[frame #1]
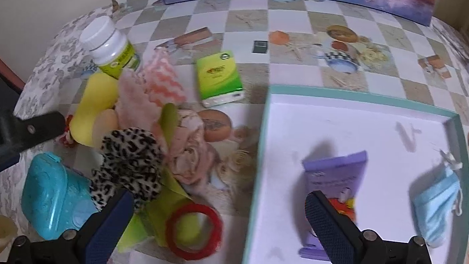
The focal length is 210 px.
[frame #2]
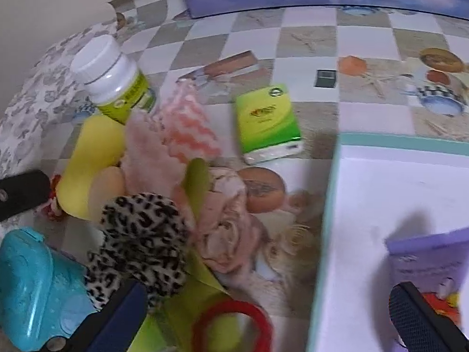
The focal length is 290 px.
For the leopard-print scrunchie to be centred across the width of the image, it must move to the right.
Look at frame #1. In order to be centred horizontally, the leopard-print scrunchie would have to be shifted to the right.
